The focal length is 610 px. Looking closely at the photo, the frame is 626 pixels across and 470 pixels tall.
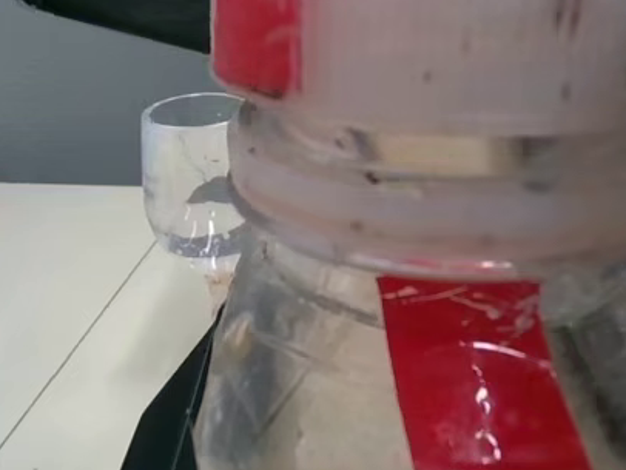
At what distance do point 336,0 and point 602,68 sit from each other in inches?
1.00

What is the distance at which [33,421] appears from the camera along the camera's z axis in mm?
351

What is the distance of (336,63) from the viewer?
0.061m

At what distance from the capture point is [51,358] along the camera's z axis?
400 mm

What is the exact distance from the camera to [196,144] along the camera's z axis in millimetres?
304

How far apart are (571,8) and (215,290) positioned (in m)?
0.338

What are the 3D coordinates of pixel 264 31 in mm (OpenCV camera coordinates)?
(-5, -21, 63)

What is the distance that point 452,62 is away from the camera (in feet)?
0.181

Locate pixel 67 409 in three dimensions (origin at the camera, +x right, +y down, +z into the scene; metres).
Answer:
(-0.142, 0.101, 0.359)

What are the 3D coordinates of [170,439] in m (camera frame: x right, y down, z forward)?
(-0.015, 0.022, 0.065)

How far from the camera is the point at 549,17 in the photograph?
0.052 meters

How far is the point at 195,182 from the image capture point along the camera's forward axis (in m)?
0.313

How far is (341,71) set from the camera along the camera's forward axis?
2.39 inches

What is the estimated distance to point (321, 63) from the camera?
6.2 centimetres

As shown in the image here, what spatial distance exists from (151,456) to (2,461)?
0.315 m

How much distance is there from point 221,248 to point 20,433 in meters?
0.151
